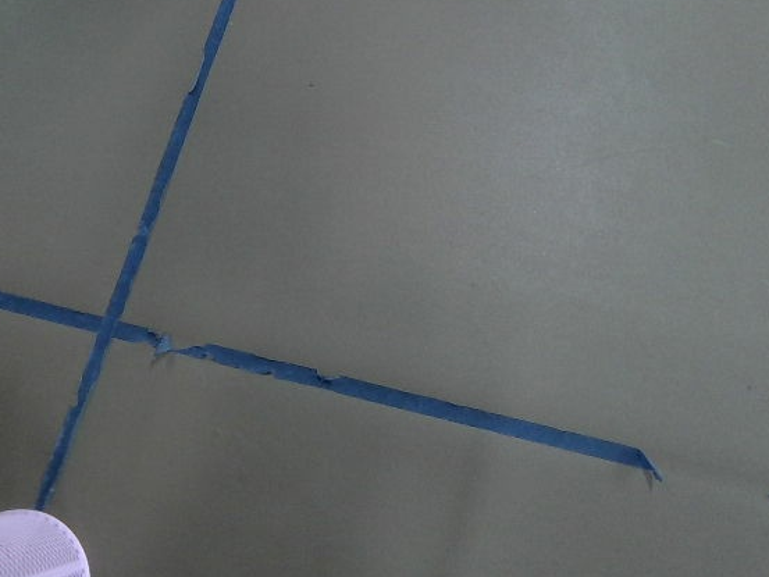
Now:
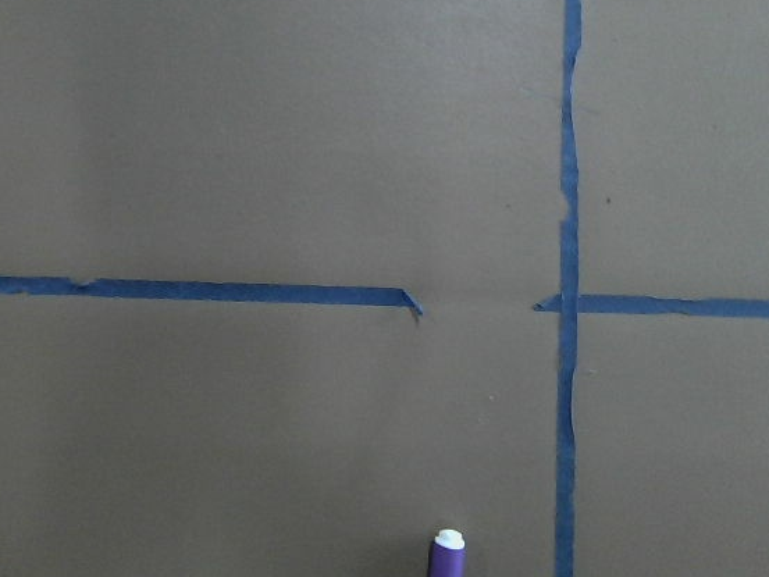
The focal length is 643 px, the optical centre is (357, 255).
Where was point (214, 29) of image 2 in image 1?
[485, 176]
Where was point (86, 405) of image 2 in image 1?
[309, 500]
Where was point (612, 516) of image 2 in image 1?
out of view
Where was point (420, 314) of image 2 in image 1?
[657, 479]
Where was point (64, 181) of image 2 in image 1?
[329, 280]
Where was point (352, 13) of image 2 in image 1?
[611, 185]
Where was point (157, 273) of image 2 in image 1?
[400, 383]
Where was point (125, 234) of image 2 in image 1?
[376, 340]
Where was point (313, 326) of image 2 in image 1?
[545, 468]
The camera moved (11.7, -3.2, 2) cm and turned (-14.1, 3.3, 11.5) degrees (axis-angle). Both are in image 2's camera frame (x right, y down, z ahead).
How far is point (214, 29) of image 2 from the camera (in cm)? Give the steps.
Match in image 1: (485, 176)
Lens distortion: small
With the camera's turn undone = (485, 176) rotated by (14.1, -3.3, -11.5) degrees = (418, -13)
Parallax in x = 418 - 214 = 204 px
Pixels from centre = 418 - 357 = 61 px
Depth = (focal length * move right - pixels from centre * move ahead) / parallax = (643 * 11.7 - 61 * 2) / 204 = (7523.1 - 122) / 204 = 7401.1 / 204 = 36.3 cm
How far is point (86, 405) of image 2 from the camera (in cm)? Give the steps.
Match in image 1: (309, 500)
Lens distortion: small
With the camera's turn undone = (309, 500) rotated by (14.1, -3.3, -11.5) degrees = (307, 341)
Parallax in x = 307 - 86 = 221 px
Pixels from centre = 307 - 357 = -50 px
Depth = (focal length * move right - pixels from centre * move ahead) / parallax = (643 * 11.7 - (-50) * 2) / 221 = (7523.1 - (-100)) / 221 = 7623.1 / 221 = 34.5 cm
